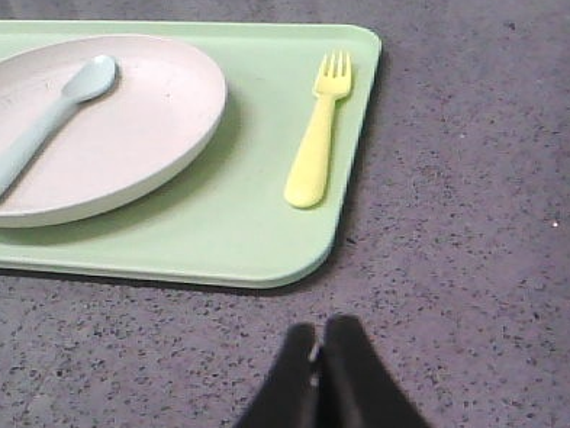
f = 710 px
Guess how far pixel (430, 150) is from the lens. (in centimeters) Answer: 42.6 cm
Based on this photo, what's the distance between pixel (445, 192) and pixel (190, 169)? (in centimeters) Answer: 15.3 cm
Distance of pixel (445, 192) from camera < 70 cm? Answer: Yep
i need the depth for pixel (64, 118)
(in centimeters) Answer: 47.7 cm
What distance is pixel (524, 122) from the camera at? (in centimeters) Answer: 43.7 cm
How far back from the lens is pixel (190, 169)? (in centimeters) Answer: 43.6 cm
What is the depth value of pixel (399, 95)? (in centimeters) Answer: 47.6 cm
